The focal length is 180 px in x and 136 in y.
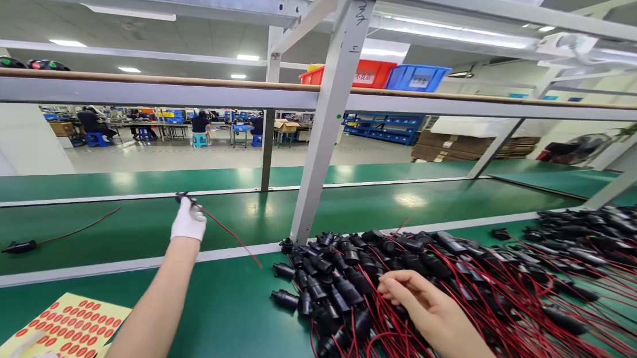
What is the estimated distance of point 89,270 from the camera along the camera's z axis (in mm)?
295

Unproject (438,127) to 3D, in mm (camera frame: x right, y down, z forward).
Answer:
(1540, -947, 3139)

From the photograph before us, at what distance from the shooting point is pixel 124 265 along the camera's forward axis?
339mm

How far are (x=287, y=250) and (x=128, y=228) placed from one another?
2.014 ft

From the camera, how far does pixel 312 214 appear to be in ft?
1.684

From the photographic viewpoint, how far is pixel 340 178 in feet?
23.535

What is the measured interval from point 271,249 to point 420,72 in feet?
2.174

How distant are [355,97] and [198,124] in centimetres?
429.9

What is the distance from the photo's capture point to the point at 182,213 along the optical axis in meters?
0.339

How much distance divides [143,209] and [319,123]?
0.814m

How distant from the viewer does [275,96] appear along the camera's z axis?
0.368m

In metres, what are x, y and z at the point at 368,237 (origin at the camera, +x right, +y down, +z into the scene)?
(0.126, 0.216, 0.586)

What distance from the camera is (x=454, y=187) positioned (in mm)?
1820

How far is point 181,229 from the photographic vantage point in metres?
0.308

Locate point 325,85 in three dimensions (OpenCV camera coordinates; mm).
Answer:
(12, -228, 348)

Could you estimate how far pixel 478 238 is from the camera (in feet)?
3.077
